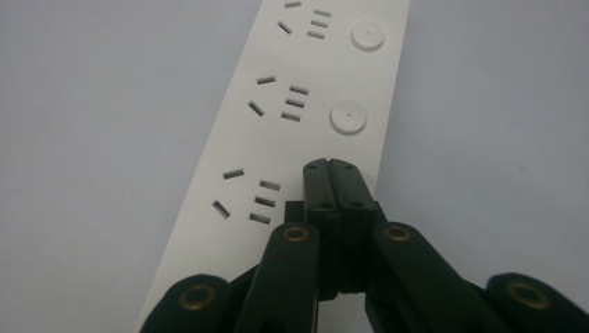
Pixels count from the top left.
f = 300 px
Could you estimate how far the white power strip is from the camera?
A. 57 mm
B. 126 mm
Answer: B.
